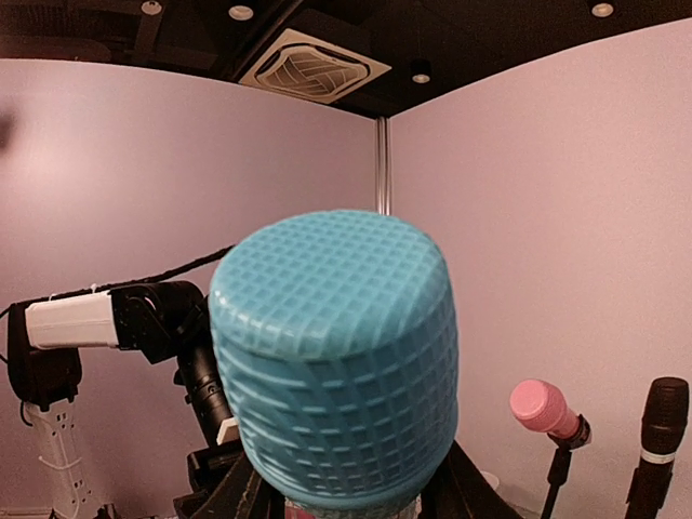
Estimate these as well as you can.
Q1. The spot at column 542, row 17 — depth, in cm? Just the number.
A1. 239.0

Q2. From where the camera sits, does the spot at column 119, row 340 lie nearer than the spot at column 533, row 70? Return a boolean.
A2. True

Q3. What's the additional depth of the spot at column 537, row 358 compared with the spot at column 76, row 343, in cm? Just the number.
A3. 32.7

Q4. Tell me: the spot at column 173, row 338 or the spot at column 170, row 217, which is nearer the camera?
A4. spot at column 173, row 338

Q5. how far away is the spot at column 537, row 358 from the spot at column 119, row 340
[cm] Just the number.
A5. 68.4

